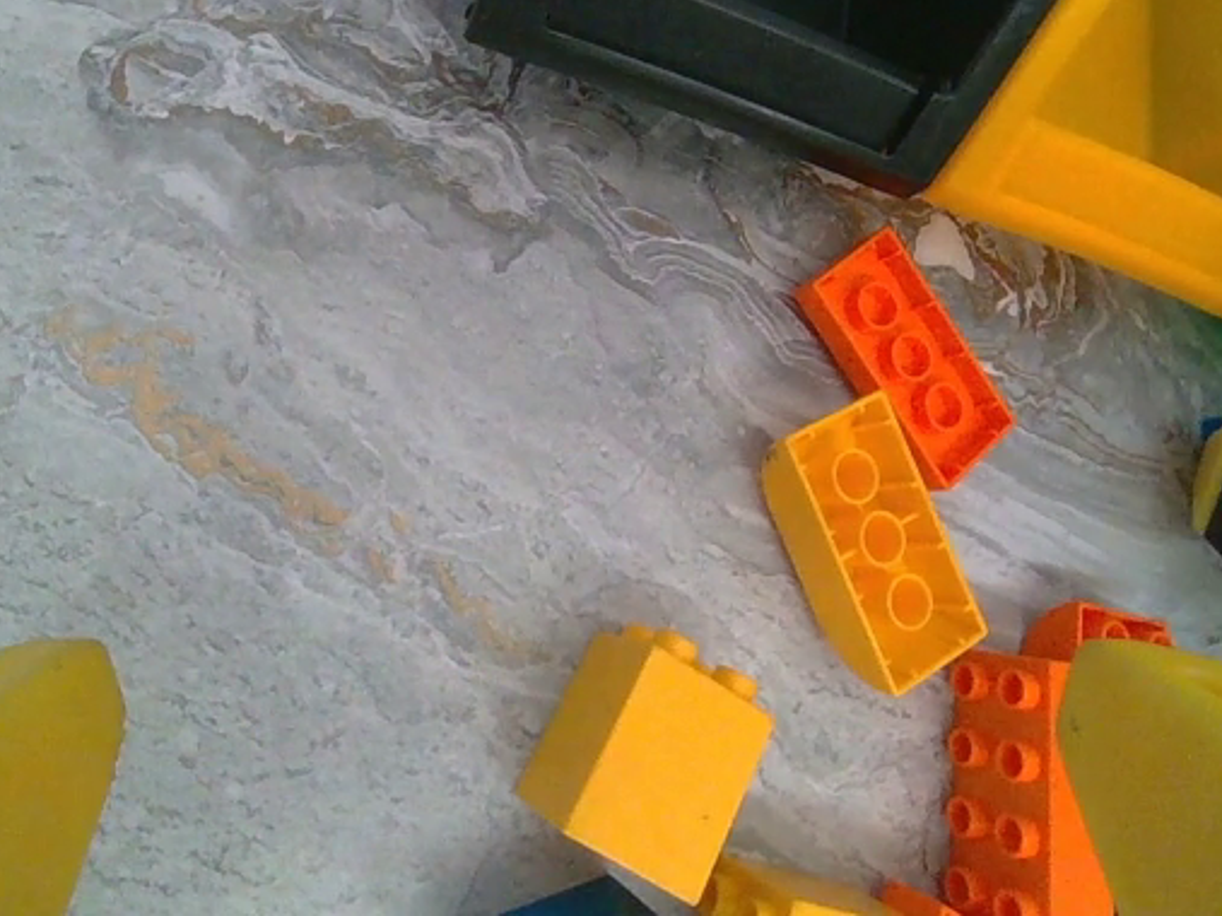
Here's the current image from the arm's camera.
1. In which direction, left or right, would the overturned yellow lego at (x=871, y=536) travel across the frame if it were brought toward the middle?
left
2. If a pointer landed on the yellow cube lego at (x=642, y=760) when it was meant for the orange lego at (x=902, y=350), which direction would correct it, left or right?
right
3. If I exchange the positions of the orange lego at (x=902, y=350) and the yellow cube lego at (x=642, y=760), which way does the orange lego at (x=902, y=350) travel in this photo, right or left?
left
